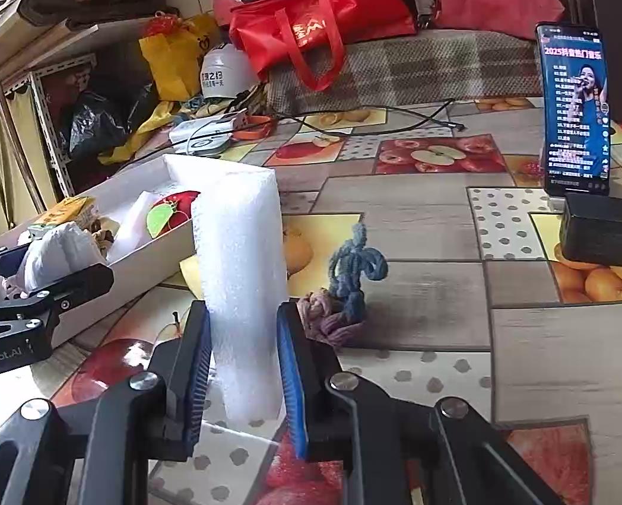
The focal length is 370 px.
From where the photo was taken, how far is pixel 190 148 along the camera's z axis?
0.619 meters

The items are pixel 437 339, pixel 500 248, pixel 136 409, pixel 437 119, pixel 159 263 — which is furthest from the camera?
pixel 437 119

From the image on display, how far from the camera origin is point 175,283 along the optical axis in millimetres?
296

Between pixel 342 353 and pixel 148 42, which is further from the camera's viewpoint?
pixel 148 42

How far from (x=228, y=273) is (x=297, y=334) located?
0.028 meters

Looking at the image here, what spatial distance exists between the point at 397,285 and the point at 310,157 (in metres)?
0.290

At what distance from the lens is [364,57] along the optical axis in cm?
68.6

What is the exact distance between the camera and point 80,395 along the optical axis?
198 millimetres

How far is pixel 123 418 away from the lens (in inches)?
2.39

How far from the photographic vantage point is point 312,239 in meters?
0.321

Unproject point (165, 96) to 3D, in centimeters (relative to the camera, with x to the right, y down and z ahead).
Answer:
(-42.5, -46.8, 96.3)

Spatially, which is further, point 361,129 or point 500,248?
point 361,129

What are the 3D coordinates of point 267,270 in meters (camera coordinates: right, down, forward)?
(-0.013, 0.005, 0.110)

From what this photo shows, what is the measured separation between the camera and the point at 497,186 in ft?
1.118

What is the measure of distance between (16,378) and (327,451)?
0.278m

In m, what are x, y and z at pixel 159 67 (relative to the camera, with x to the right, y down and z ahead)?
(-0.417, -0.526, 0.878)

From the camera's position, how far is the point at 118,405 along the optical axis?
0.064 metres

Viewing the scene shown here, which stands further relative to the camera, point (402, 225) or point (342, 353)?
point (402, 225)

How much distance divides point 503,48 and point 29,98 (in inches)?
52.23

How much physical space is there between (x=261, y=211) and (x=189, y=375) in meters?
0.051

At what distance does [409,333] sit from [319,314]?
0.057 metres

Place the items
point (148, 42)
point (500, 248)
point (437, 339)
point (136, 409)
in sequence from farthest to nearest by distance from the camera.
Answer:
1. point (148, 42)
2. point (500, 248)
3. point (437, 339)
4. point (136, 409)

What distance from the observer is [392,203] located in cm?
34.9
